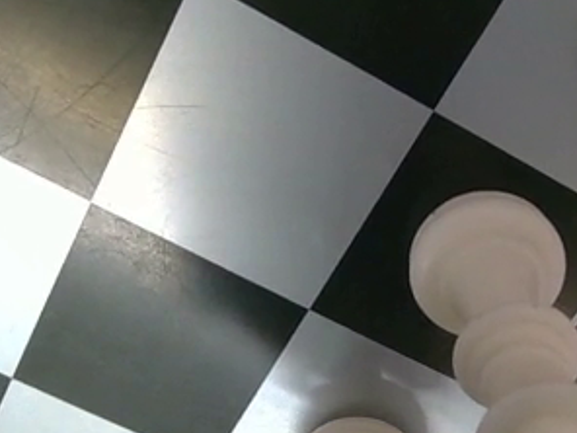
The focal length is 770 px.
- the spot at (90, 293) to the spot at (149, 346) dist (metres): 0.01
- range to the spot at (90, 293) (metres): 0.11
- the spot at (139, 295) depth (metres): 0.10
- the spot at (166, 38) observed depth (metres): 0.09
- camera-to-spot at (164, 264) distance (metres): 0.10
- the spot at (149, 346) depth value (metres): 0.11
